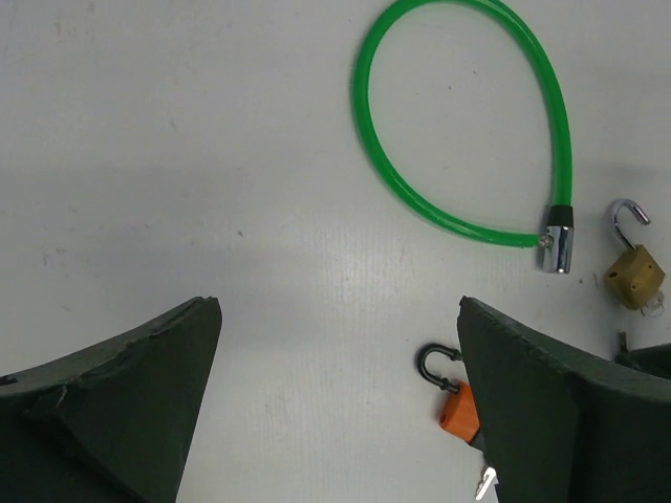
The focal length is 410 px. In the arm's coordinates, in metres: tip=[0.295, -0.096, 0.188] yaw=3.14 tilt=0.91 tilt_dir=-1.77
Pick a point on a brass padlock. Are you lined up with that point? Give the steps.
Brass padlock: at (634, 278)
Where the gripper would land if lowered straight down: (285, 281)
Gap right in the image: about 0.309 m
Gap up in the image: about 0.001 m
Image right, in the arm's axes = (cos(yaw), sin(yaw)) = (cos(3.14), sin(3.14)) = (-1.000, 0.002)
Image up, in the arm's axes = (-sin(yaw), cos(yaw)) = (-0.002, -1.000)
Move = gap right * image right + gap up * image up = 0.309 * (-1.000, 0.002) + 0.001 * (-0.002, -1.000) = (-0.309, 0.000) m
Target = tip + move = (0.295, -0.096) + (-0.309, 0.000) = (-0.014, -0.096) m
Distance to move = sqrt((-0.309)^2 + 0.000^2) = 0.309 m
Lined up (within 0.02 m)? 0.309 >= 0.02, so no
